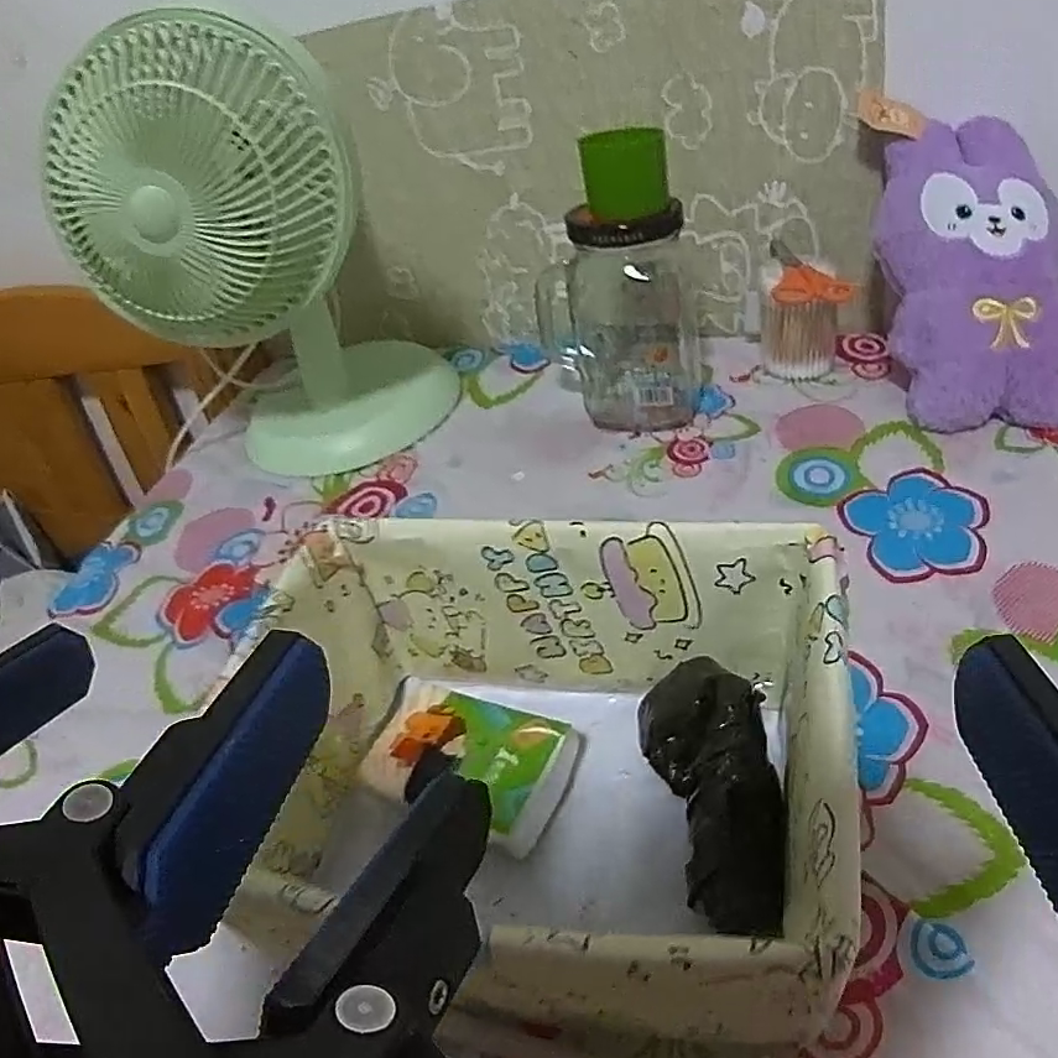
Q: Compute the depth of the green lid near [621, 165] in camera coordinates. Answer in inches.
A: around 16.5 in
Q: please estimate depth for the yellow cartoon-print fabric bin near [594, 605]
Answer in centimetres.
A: around 27.7 cm
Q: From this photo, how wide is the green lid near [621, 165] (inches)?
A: around 1.9 in
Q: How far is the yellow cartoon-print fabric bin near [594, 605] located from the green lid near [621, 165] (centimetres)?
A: around 25.7 cm
